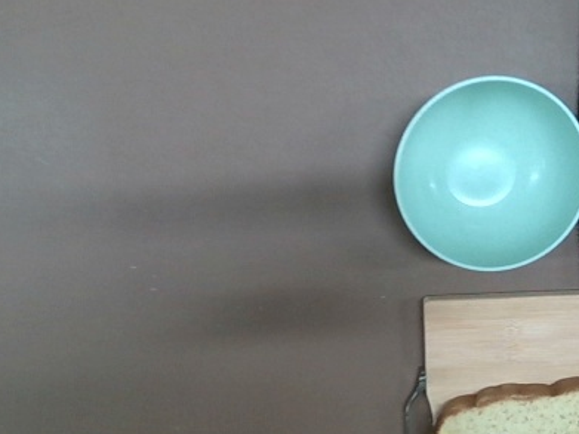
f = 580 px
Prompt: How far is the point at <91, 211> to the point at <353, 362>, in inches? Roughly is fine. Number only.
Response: 10

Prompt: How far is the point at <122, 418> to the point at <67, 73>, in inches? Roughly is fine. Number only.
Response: 12

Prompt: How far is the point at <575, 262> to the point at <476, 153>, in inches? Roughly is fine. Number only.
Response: 5

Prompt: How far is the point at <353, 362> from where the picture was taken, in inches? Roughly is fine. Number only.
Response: 19

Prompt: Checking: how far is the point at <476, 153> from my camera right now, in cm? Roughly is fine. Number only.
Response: 42

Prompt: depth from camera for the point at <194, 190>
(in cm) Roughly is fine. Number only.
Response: 47

